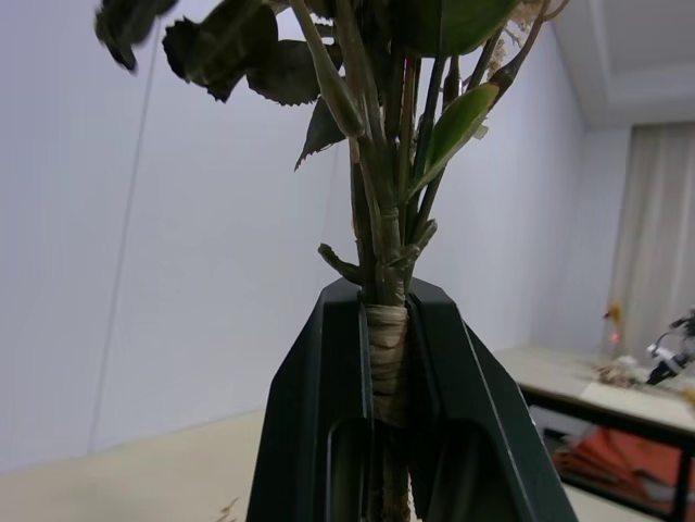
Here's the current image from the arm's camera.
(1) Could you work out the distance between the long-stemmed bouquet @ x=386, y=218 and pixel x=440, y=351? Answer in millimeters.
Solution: 24
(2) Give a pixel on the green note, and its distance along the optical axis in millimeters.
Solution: no green note visible
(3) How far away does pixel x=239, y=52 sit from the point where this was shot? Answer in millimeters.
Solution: 101
